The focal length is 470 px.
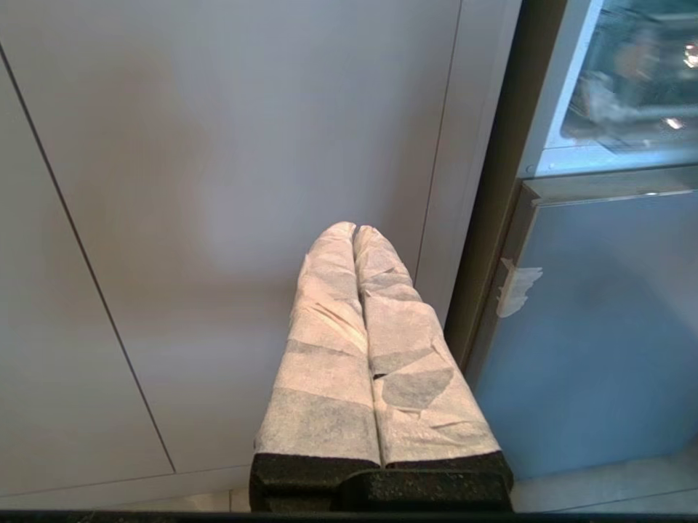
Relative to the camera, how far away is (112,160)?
1.748ft

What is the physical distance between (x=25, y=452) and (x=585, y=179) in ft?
3.473

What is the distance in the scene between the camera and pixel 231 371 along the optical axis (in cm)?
82.1

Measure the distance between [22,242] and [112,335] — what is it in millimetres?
200

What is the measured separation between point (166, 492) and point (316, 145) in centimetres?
90.4

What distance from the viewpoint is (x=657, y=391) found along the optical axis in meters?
0.966

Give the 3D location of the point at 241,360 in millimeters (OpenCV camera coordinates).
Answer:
(-186, 171, 809)

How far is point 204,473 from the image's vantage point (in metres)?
1.035

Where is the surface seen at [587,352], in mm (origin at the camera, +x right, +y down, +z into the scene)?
(394, 151, 817)

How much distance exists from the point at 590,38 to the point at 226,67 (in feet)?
1.332

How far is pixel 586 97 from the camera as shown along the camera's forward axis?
0.610 metres

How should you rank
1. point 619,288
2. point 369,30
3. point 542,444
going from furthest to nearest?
point 542,444 > point 619,288 > point 369,30

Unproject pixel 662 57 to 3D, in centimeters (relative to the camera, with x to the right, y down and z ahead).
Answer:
(37.6, -24.6, 60.5)

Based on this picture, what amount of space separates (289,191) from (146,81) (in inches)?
8.23

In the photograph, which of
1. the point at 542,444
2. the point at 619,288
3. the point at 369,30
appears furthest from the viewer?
the point at 542,444

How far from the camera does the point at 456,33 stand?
53.2 cm

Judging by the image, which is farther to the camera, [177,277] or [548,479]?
[548,479]

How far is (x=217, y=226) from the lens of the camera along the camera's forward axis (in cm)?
62.2

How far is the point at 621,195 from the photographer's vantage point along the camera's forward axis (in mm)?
618

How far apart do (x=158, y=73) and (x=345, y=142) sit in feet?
0.739

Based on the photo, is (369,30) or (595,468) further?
(595,468)

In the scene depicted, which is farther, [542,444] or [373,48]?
[542,444]

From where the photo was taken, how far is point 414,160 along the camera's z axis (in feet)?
2.047
